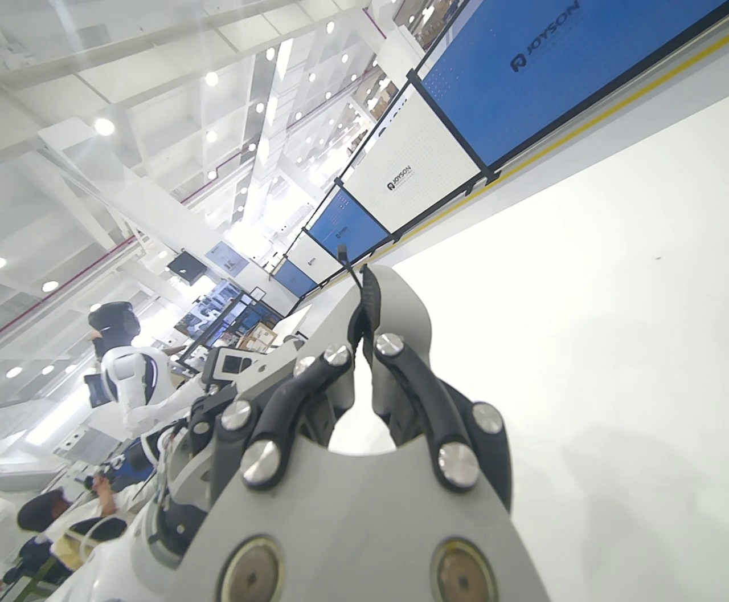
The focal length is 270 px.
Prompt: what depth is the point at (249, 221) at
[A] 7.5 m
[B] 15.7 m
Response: A

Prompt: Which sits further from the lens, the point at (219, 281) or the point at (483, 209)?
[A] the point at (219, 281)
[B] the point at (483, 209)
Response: A

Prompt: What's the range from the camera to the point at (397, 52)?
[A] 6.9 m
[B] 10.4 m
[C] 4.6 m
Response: A

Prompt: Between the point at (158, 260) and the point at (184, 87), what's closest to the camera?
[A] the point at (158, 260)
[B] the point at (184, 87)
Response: B

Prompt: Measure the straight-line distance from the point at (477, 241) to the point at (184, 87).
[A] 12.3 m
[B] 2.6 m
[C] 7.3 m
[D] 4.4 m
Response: C

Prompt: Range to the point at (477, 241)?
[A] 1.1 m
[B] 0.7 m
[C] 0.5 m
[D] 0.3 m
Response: C

